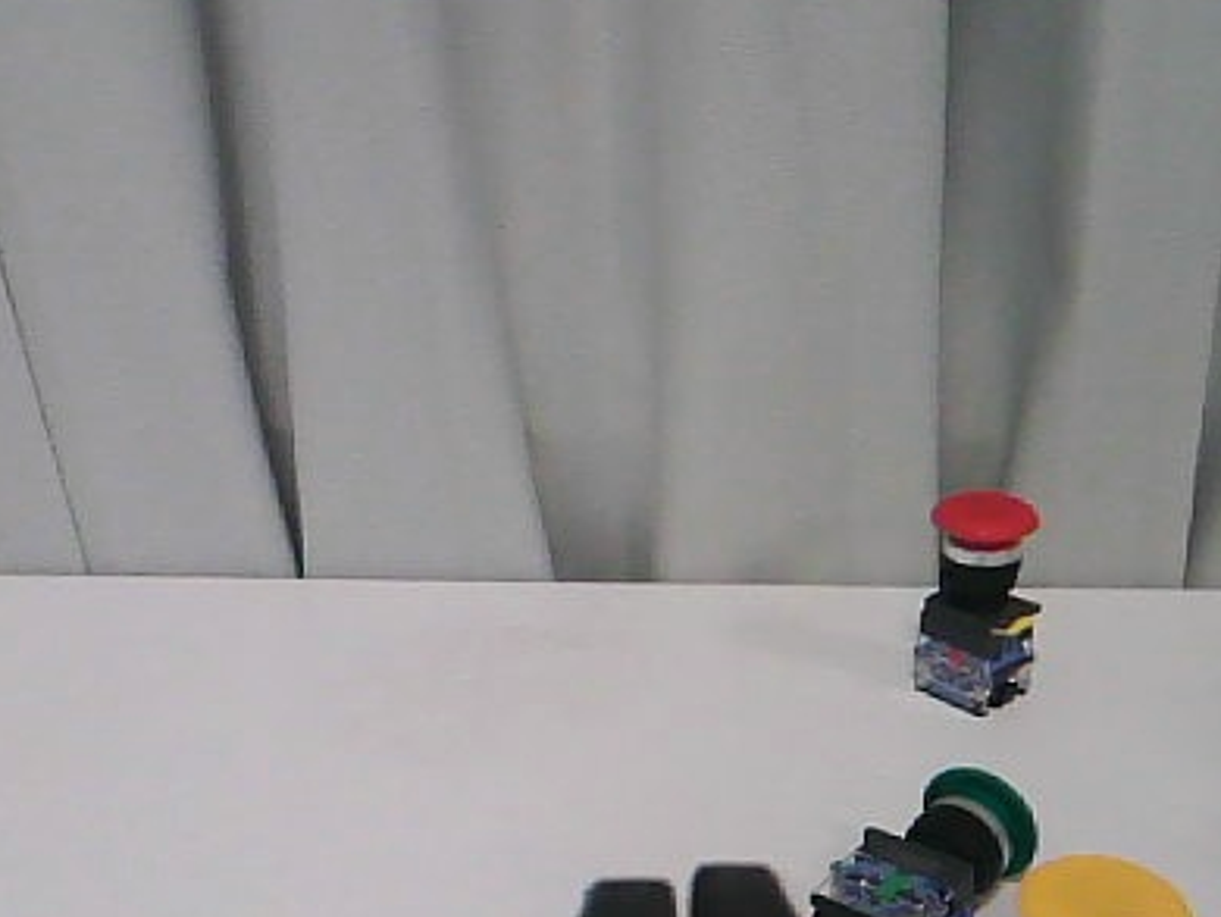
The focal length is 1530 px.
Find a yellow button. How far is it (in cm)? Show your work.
Pixel: (1100, 912)
Opposite edges: (1022, 913), (1191, 913)
Span in pixels = 1191 - 1022 = 169 px
Physical span ≈ 3.6 cm
Distance = focal length * physical span / span in pixels = 1530 * 3.6 / 169 = 32.6 cm
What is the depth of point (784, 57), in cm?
57.2
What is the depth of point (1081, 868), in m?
0.354
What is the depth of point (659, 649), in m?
0.625
